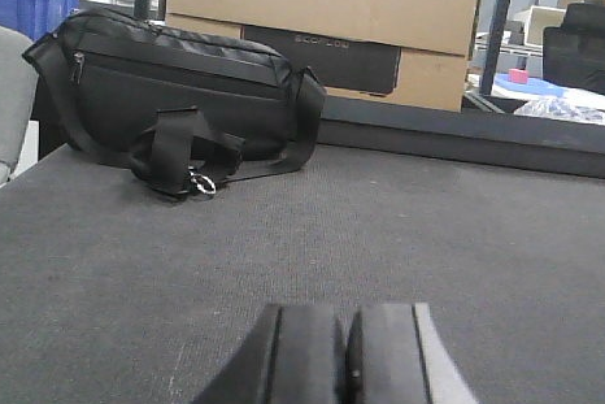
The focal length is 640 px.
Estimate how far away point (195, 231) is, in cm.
57.9
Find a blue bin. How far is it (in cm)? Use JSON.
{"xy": [25, 0], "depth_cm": 138.7}
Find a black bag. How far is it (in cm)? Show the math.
Position in the image: (157, 100)
Edge pixels: (43, 81), (314, 141)
Apparent size = √((314 − 43)² + (141 − 81)²) = 278 px
Actual size ≈ 32.3 cm
Distance = focal length × actual size / apparent size = 640 × 32.3 / 278 = 74.4 cm
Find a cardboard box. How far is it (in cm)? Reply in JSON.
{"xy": [379, 24], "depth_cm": 92.2}
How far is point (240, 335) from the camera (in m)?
0.422
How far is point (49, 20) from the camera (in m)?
1.525
